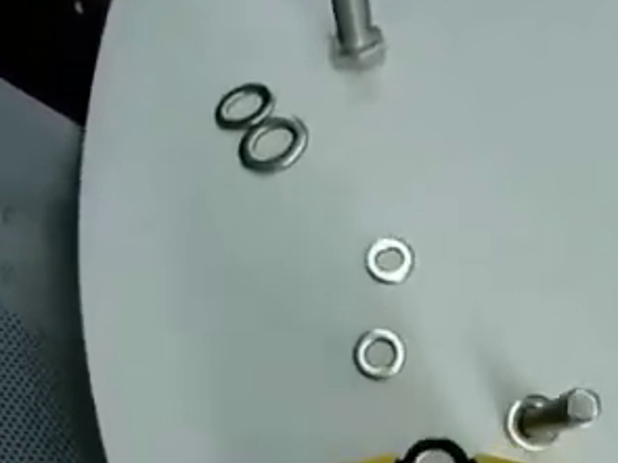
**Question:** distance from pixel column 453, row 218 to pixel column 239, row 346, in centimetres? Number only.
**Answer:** 10.4

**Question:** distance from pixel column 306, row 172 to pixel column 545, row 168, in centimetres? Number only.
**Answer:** 11.2

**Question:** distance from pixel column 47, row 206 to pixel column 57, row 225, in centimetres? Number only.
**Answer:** 1.5

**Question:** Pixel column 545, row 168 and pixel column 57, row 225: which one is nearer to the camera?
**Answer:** pixel column 545, row 168

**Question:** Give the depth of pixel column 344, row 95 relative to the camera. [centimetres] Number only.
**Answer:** 23.0

